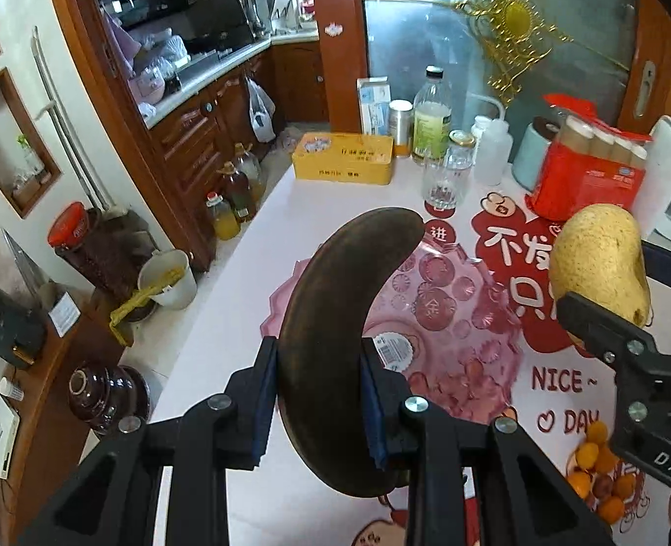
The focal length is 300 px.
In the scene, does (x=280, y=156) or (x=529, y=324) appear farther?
(x=280, y=156)

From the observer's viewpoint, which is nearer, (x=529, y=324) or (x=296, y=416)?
(x=296, y=416)

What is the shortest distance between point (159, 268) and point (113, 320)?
357 millimetres

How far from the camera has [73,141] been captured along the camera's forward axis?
2.470ft

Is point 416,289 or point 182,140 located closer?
point 416,289

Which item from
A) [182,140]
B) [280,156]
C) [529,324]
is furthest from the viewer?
[280,156]

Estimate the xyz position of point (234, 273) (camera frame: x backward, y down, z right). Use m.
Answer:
(-0.436, 0.000, -0.150)

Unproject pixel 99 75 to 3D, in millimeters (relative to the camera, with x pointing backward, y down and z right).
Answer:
(-564, -616, -713)

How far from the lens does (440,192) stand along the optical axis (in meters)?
0.47

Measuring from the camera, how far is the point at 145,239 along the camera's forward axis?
1187 mm

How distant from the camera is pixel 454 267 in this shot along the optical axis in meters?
0.35

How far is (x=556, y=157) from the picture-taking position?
376 mm

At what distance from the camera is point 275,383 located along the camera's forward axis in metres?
0.10

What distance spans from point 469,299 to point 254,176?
1461 mm

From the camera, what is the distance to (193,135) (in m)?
1.18

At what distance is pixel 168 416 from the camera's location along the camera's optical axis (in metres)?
0.31

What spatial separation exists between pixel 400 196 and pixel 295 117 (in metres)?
1.83

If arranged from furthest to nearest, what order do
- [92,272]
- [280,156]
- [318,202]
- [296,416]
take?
[280,156] → [92,272] → [318,202] → [296,416]

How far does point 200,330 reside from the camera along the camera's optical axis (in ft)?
1.25

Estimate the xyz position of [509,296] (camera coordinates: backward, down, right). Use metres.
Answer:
(-0.380, 0.033, 0.249)

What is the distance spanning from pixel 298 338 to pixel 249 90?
72.08 inches

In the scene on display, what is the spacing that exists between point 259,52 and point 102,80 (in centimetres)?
122.3

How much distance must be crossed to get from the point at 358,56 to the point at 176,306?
121.2 centimetres
